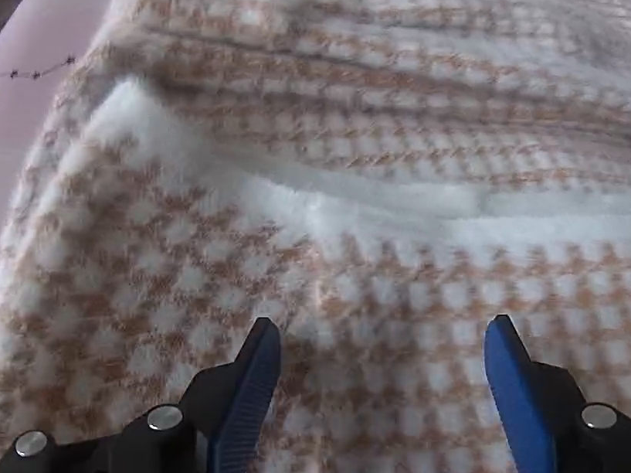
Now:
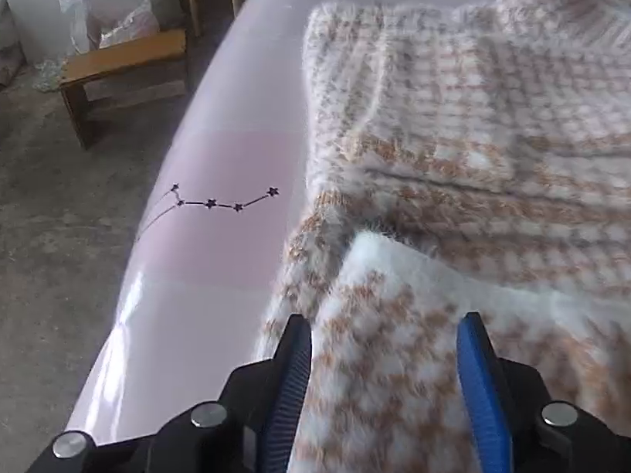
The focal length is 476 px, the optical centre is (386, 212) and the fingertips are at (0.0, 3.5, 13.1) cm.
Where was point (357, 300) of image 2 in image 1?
[103, 161]
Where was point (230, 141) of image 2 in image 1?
[47, 20]
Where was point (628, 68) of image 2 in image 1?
out of view
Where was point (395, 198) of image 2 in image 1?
[163, 51]
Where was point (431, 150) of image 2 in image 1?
[207, 7]
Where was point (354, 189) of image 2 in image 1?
[125, 43]
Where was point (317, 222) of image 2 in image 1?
[84, 73]
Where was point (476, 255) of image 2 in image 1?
[248, 113]
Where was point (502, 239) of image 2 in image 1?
[278, 99]
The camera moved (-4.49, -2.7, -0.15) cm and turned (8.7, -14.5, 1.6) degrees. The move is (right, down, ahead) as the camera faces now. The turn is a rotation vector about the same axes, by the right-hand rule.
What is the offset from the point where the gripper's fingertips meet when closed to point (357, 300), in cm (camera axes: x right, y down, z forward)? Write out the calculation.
In image 1: (103, 161)
Lens distortion: too large to triangulate
Estimated depth: about 14.6 cm
Right of the camera = (x - centre x) * depth / focal length = (357 - 386) * 14.6 / 476 = -0.9 cm
Down from the camera = (y - centre y) * depth / focal length = (300 - 212) * 14.6 / 476 = 2.7 cm
Offset = (right, down, depth) - fingertips = (-0.9, 2.7, 14.6) - (0.0, 3.5, 13.1) = (-0.9, -0.8, 1.5) cm
Between the fingers? no
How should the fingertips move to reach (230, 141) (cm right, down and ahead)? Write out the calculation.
In image 1: (47, 20)
Lens distortion: too large to triangulate
Estimated depth: about 24.0 cm
Right of the camera: about -8.2 cm
Down from the camera: about -3.7 cm
Offset = (right, down, depth) - fingertips = (-8.2, -3.7, 24.0) - (0.0, 3.5, 13.1) = (-8.2, -7.2, 10.9) cm
Between the fingers? no
